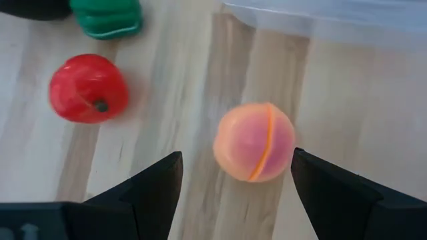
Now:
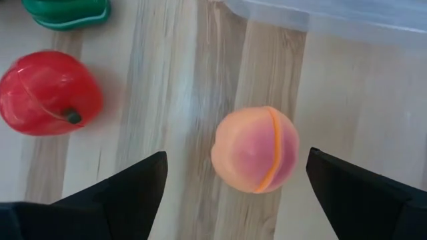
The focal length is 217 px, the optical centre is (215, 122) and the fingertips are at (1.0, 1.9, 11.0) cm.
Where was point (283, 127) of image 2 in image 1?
[276, 120]
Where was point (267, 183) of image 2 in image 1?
[259, 171]
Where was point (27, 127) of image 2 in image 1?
[67, 113]
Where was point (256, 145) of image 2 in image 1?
[251, 135]
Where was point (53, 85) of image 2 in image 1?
[89, 80]
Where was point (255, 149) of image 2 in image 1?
[250, 140]
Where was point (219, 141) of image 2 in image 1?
[221, 132]
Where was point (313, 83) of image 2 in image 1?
[316, 87]
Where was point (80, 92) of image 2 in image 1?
[109, 86]
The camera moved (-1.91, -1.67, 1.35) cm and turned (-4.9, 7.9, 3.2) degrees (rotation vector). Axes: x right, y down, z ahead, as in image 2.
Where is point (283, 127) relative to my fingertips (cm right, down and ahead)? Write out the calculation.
In image 1: (276, 120)
Lens distortion: small
Corrected for the turn = (276, 120) rotated by (4.9, -7.9, -3.2) degrees = (244, 99)
Parallax in x = 244 - 283 = -39 px
Pixels from centre = 244 - 215 = 29 px
Depth = (focal length · move right - pixels from centre · move ahead) / parallax = (217 · (-1.91) - 29 · 1.35) / (-39) = (-414.47 - 39.15) / (-39) = -453.62 / (-39) = 11.6 cm
Right of the camera = (x - centre x) · depth / focal length = (283 - 215) · 11.6 / 217 = 3.6 cm
Down from the camera = (y - centre y) · depth / focal length = (127 - 122) · 11.6 / 217 = 0.3 cm
Offset = (right, down, depth) - fingertips = (3.6, 0.3, 11.6) - (1.0, 1.9, 11.0) = (2.6, -1.6, 0.6) cm
Would closing now pinch that exact spot? maybe
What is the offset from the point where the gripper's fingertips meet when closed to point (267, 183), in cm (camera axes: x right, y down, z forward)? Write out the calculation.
In image 1: (259, 171)
Lens distortion: small
Corrected for the turn = (259, 171) rotated by (4.9, -7.9, -3.2) degrees = (230, 149)
Parallax in x = 230 - 267 = -37 px
Pixels from centre = 230 - 215 = 15 px
Depth = (focal length · move right - pixels from centre · move ahead) / parallax = (217 · (-1.91) - 15 · 1.35) / (-37) = (-414.47 - 20.25) / (-37) = -434.72 / (-37) = 11.7 cm
Right of the camera = (x - centre x) · depth / focal length = (267 - 215) · 11.7 / 217 = 2.8 cm
Down from the camera = (y - centre y) · depth / focal length = (183 - 122) · 11.7 / 217 = 3.3 cm
Offset = (right, down, depth) - fingertips = (2.8, 3.3, 11.7) - (1.0, 1.9, 11.0) = (1.8, 1.4, 0.7) cm
Would closing now pinch that exact spot? maybe
